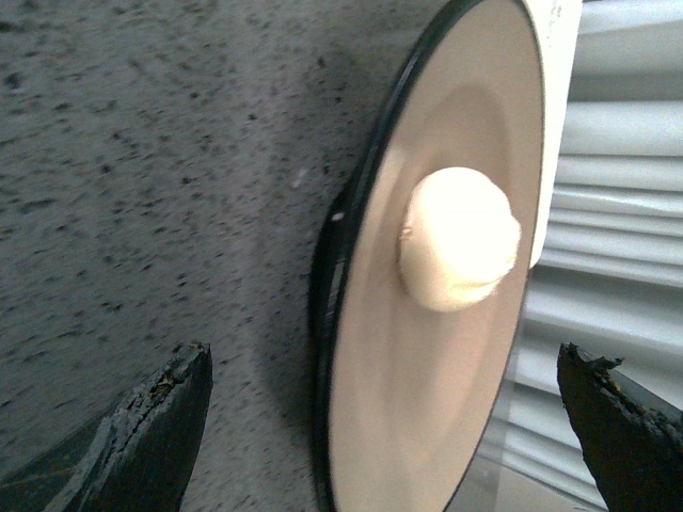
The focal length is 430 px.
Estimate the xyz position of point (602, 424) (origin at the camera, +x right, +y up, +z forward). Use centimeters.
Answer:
(5.2, -3.3, 8.4)

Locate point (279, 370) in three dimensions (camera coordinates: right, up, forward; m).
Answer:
(-0.023, -0.040, 0.156)

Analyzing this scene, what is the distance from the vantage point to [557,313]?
600mm

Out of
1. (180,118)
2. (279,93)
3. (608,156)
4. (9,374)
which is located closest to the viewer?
(9,374)

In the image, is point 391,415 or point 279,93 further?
point 391,415

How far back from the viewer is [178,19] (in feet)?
0.333

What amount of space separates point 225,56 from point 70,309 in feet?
0.246

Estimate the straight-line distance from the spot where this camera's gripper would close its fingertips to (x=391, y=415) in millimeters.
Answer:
105

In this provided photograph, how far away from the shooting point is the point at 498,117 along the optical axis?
0.201 meters

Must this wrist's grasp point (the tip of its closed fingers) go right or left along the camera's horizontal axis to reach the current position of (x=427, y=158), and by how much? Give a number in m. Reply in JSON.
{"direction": "right", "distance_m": 0.027}

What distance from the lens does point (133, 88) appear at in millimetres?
95

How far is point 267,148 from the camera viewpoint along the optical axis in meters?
0.133

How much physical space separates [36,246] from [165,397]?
1.61 inches

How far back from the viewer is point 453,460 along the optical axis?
0.712 feet

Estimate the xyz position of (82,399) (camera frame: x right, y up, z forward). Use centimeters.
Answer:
(-6.0, -3.2, 9.7)

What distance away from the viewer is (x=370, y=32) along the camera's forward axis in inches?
6.65

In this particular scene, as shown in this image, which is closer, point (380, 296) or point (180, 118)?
point (180, 118)

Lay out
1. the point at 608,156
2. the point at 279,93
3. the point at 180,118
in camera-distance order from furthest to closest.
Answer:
the point at 608,156, the point at 279,93, the point at 180,118

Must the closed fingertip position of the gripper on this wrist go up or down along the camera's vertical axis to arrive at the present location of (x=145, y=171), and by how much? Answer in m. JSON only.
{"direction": "up", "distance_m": 0.044}

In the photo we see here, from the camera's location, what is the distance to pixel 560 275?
602 mm

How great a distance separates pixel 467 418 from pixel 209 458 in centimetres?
15.4

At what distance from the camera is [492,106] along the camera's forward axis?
0.192 meters

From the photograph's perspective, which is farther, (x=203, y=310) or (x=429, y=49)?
(x=203, y=310)

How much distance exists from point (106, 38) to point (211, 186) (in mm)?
41

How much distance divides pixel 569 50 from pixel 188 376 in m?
0.548

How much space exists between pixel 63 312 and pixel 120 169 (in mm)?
34

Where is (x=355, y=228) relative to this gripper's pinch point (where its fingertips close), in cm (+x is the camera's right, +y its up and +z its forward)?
(-0.5, 2.9, -1.3)
